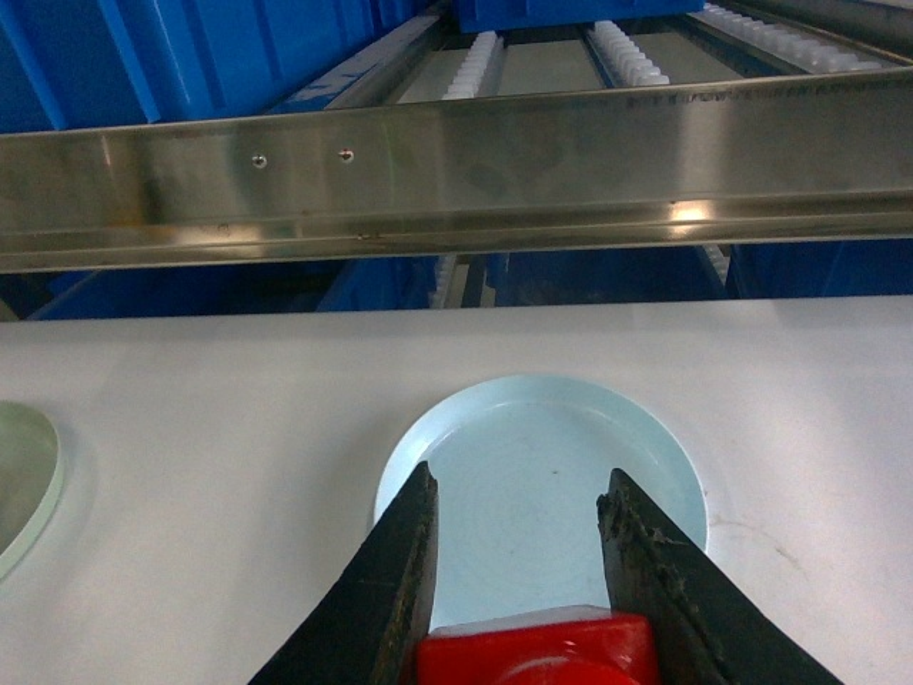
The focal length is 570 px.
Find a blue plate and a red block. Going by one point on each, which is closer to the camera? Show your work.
Blue plate: at (549, 457), depth ≈ 36.4 cm
Red block: at (535, 650), depth ≈ 6.9 cm
Depths: 6.9 < 36.4
Closer to the camera: red block
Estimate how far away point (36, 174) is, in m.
0.381
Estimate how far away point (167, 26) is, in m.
0.337
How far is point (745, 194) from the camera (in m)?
0.354
